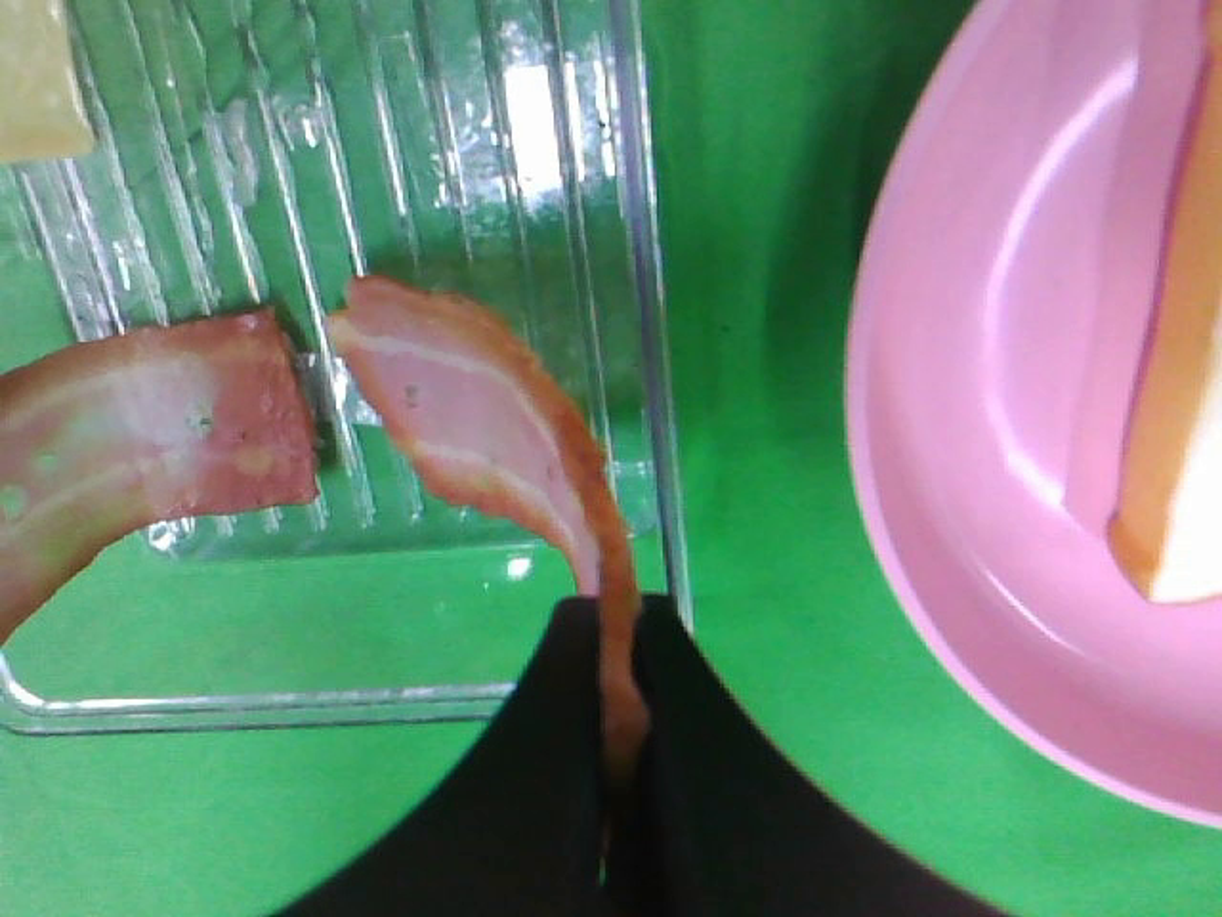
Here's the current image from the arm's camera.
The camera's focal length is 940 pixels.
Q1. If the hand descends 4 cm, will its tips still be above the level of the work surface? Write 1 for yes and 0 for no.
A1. 1

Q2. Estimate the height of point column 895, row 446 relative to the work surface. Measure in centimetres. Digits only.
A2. 2.1

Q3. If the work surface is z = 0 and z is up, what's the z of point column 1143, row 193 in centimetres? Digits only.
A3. 0.0

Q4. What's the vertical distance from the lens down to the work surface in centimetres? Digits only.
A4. 18.0

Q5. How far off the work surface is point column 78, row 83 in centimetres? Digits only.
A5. 0.0

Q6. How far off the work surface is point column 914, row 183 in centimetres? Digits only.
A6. 2.5

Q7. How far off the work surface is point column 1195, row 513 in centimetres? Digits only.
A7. 2.4

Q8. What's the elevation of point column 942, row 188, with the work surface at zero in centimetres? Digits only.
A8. 1.6

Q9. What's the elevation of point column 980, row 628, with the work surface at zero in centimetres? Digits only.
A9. 2.1

